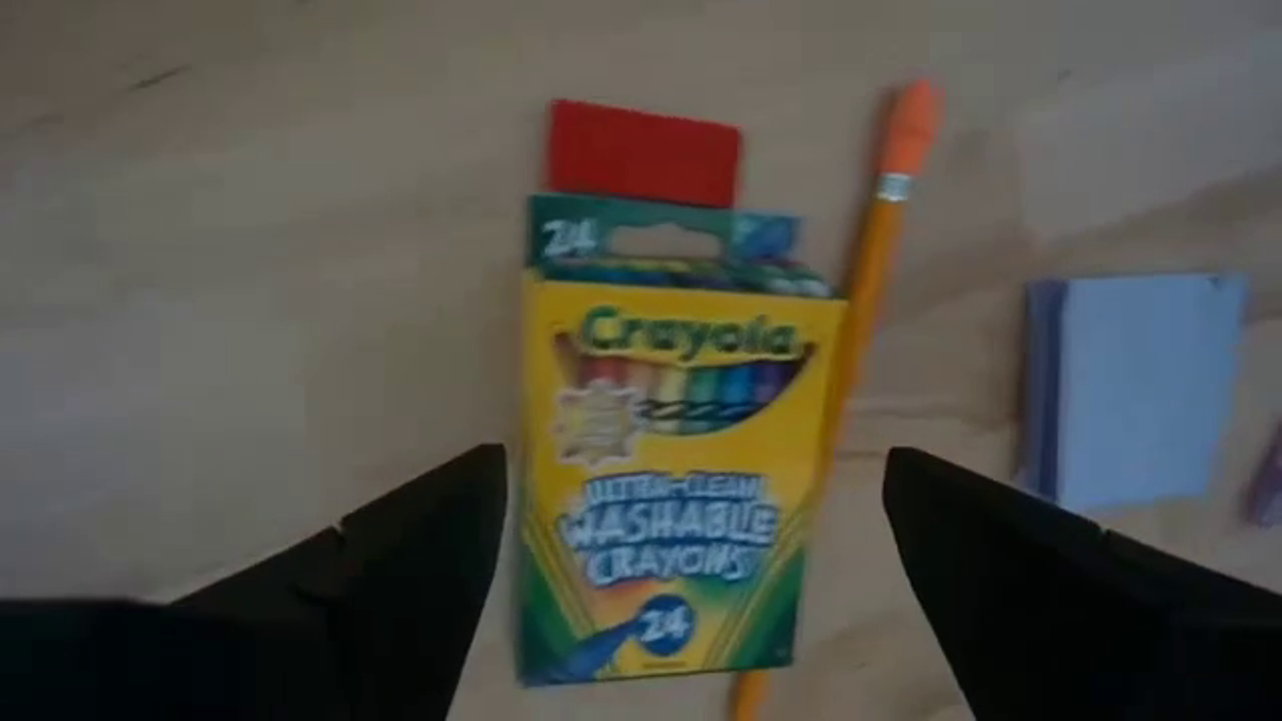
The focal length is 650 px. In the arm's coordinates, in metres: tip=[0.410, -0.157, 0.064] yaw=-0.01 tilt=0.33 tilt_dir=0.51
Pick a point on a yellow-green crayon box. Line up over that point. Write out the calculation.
Yellow-green crayon box: pixel (674, 367)
Where the gripper would land: (641, 420)
Error right in the image ≈ 0.007 m
Error up in the image ≈ 0.012 m
Image right, in the arm's axes = (cos(yaw), sin(yaw)) = (cos(-0.01), sin(-0.01)) = (1.000, -0.010)
Image up, in the arm's axes = (-sin(yaw), cos(yaw)) = (0.010, 1.000)
Move = error right × image right + error up × image up = 0.007 × (1.000, -0.010) + 0.012 × (0.010, 1.000) = (0.007, 0.012) m
Target = tip + move = (0.410, -0.157) + (0.007, 0.012) = (0.417, -0.145) m
Length of the move = √(0.007² + 0.012²) = 0.014 m
Lined up before the move (within 0.02 m)? 0.014 < 0.02, so yes
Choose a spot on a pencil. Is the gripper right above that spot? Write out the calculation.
Pencil: pixel (918, 107)
Where the gripper would land: (641, 420)
Error right in the image ≈ 0.080 m
Error up in the image ≈ 0.074 m
Image right, in the arm's axes = (cos(yaw), sin(yaw)) = (cos(-0.01), sin(-0.01)) = (1.000, -0.010)
Image up, in the arm's axes = (-sin(yaw), cos(yaw)) = (0.010, 1.000)
Move = error right × image right + error up × image up = 0.080 × (1.000, -0.010) + 0.074 × (0.010, 1.000) = (0.081, 0.073) m
Target = tip + move = (0.410, -0.157) + (0.081, 0.073) = (0.491, -0.084) m
Length of the move = √(0.081² + 0.073²) = 0.109 m
Lined up (within 0.02 m)? 0.109 ≥ 0.02, so no
